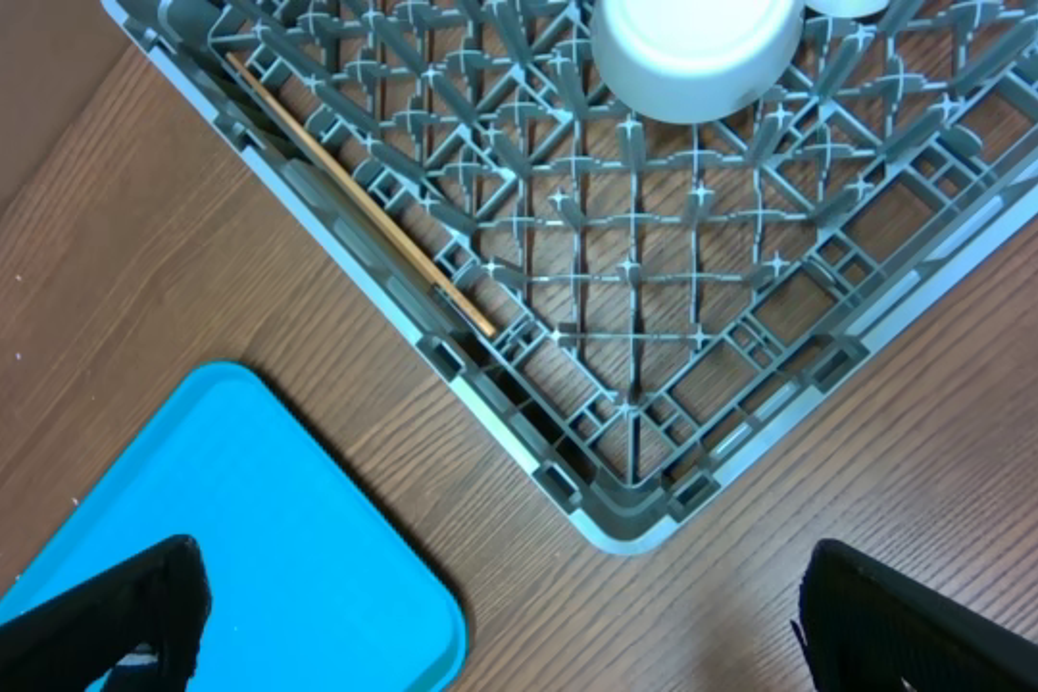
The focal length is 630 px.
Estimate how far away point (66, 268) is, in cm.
53.2
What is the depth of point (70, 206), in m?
0.529
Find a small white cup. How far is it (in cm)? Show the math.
Position in the image: (689, 54)
Endpoints: (596, 61), (789, 61)
Size in pixels = 789 − 596 = 193 px
Physical size ≈ 10.2 cm
Depth = focal length × physical size / size in pixels = 630 × 10.2 / 193 = 33.3 cm
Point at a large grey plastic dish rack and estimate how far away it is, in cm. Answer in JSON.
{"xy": [629, 491], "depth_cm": 39.1}
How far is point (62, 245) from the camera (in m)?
0.532
